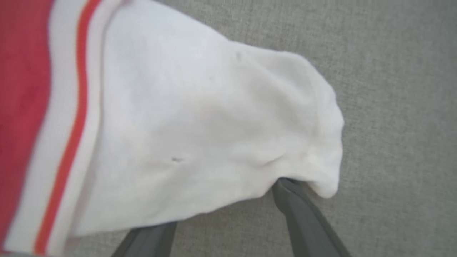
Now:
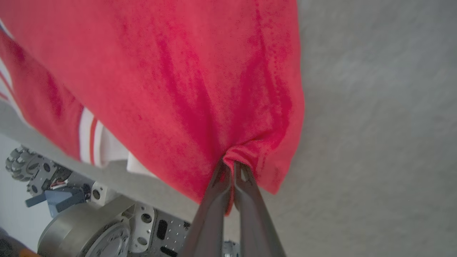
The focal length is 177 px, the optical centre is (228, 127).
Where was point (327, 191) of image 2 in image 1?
out of view
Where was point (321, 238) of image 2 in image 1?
out of view
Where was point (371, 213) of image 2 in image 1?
out of view
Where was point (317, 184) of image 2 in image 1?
out of view
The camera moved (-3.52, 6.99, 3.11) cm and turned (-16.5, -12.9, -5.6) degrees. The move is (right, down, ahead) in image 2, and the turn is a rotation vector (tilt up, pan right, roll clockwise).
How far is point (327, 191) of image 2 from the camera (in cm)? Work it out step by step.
Match in image 1: out of view, so can't triangulate
Depth by eye: about 11.0 cm
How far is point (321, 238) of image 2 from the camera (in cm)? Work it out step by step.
Match in image 1: out of view, so can't triangulate
Depth by eye: about 12.1 cm
